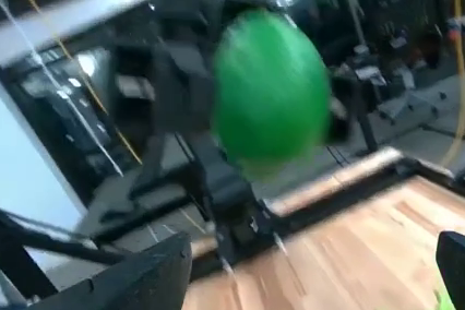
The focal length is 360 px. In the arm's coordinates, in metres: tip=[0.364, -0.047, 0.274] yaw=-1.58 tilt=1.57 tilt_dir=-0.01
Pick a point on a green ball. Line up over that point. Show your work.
Green ball: pixel (273, 96)
Spot straight below the gripper: below the image
Gap right in the image ≈ -0.004 m
Gap up in the image ≈ 0.083 m
Image right, in the arm's axes = (cos(yaw), sin(yaw)) = (cos(-1.58), sin(-1.58)) = (-0.009, -1.000)
Image up, in the arm's axes = (-sin(yaw), cos(yaw)) = (1.000, -0.009)
Move = gap right × image right + gap up × image up = -0.004 × (-0.009, -1.000) + 0.083 × (1.000, -0.009) = (0.083, 0.003) m
New position = tip + move = (0.364, -0.047) + (0.083, 0.003) = (0.447, -0.044) m
Distance to move = √(0.083² + 0.003²) = 0.083 m
Lined up before the move (within 0.02 m)? 0.083 ≥ 0.02, so no
